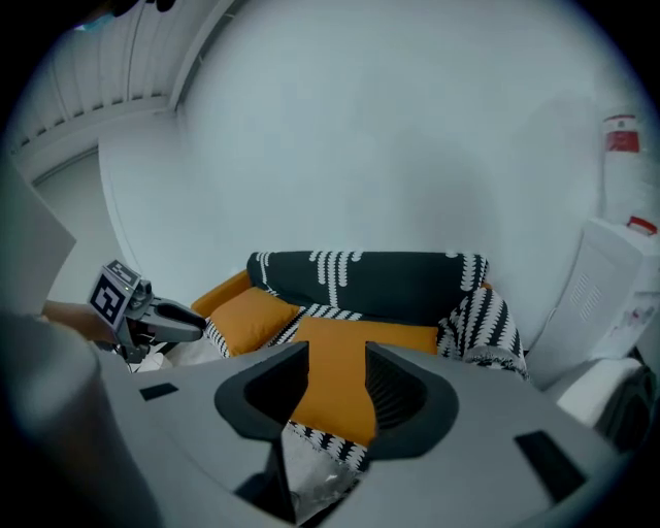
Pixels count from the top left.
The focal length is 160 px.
Input: Work out how far the small cushion @ (248,315) is from the backrest @ (362,278). Measure in metres.
Output: About 0.593 m
Input: Work out how far the large cushion @ (352,335) is from the surface at (194,206). Measure in metres.
Output: About 2.063 m
Input: Work out how far the surface at (426,345) is from the surface at (226,274). Measure in metres.
Output: About 2.106 m
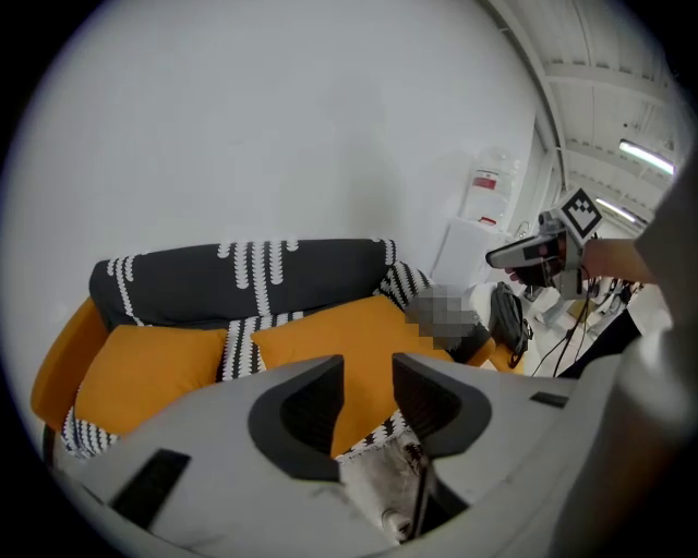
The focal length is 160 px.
Input: Work out how far the surface at (311,330) is from the surface at (377,211). Measure in metres.
Output: About 0.582 m
Input: Work out how far the large cushion @ (338,339) is from the surface at (390,228). Measure in metres.
Output: About 0.603 m
Input: Work out how far the surface at (352,162) is from the surface at (319,336). Measure in metres.
Output: About 0.623 m
